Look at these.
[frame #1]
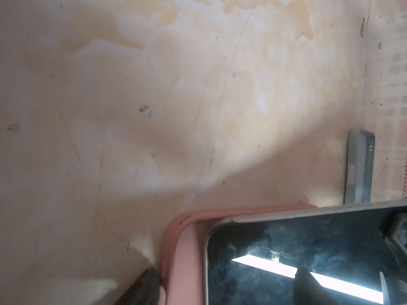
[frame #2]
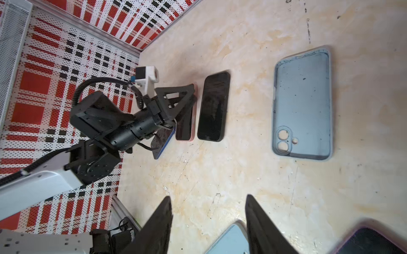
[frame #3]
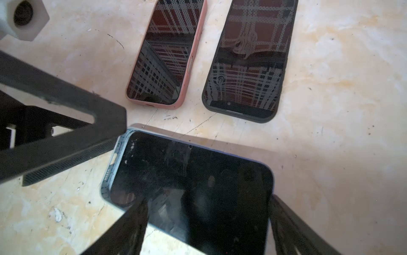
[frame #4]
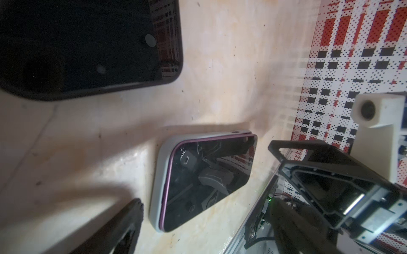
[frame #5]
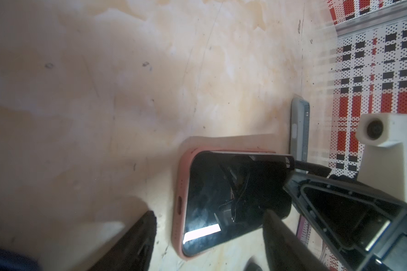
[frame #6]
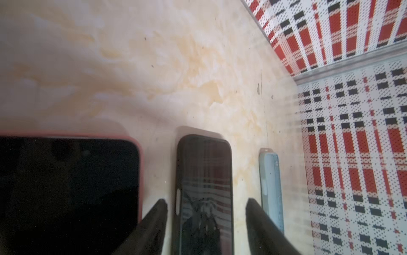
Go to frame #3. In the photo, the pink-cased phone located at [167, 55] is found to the left of the gripper.
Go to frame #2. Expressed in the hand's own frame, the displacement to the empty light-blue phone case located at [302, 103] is 0.147 metres to the right, 0.017 metres up and 0.141 metres forward.
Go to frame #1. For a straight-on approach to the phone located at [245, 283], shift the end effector 0.012 metres to the right and 0.019 metres down.
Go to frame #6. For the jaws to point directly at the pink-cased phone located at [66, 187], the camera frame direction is up.
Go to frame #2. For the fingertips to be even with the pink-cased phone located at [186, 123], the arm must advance 0.286 metres.
